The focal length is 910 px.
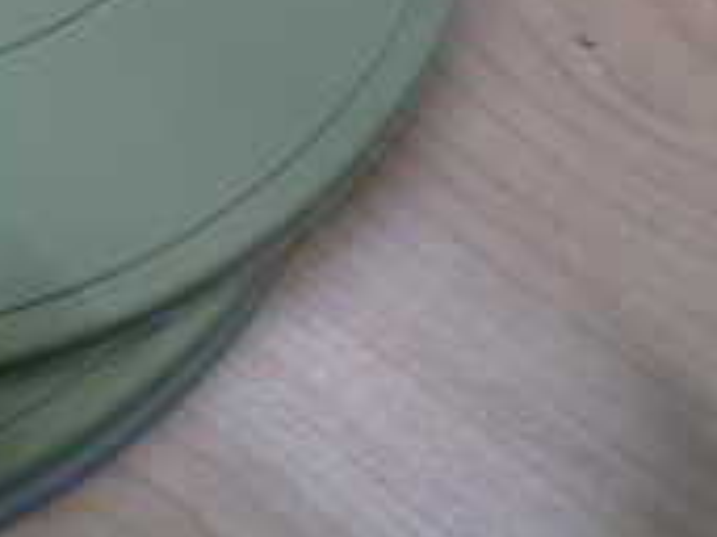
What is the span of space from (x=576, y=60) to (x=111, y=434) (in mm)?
85

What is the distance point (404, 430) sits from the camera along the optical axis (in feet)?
0.369

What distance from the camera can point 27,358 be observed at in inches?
3.94

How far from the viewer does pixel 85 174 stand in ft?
0.311

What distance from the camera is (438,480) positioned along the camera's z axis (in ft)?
0.363

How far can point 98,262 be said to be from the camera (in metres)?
0.095

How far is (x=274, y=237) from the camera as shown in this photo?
0.096 meters

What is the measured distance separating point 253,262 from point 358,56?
0.087 feet

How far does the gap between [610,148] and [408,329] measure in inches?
1.58

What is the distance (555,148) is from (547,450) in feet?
0.139

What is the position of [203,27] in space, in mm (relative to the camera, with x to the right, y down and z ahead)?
(-18, -28, 104)

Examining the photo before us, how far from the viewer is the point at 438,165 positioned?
12.7cm

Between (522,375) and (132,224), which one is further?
(522,375)

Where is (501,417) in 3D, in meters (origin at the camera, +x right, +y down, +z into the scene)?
(0.017, 0.018, 0.114)

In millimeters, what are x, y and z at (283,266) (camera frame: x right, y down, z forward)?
(-10, 0, 118)

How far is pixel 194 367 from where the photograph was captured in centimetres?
11.0

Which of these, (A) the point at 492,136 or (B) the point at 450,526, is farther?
(A) the point at 492,136

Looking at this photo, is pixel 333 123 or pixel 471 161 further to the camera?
pixel 471 161

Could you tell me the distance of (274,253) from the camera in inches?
4.40

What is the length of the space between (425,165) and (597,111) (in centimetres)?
2.7
